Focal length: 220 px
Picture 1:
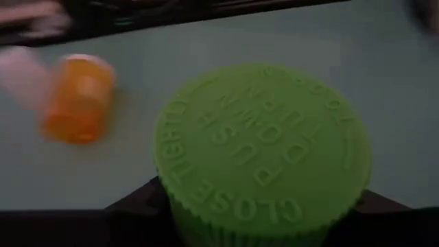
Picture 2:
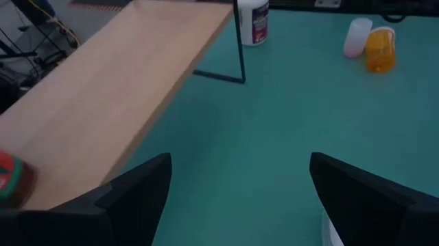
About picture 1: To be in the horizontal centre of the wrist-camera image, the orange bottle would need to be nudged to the right.
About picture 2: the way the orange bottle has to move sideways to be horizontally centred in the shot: left.
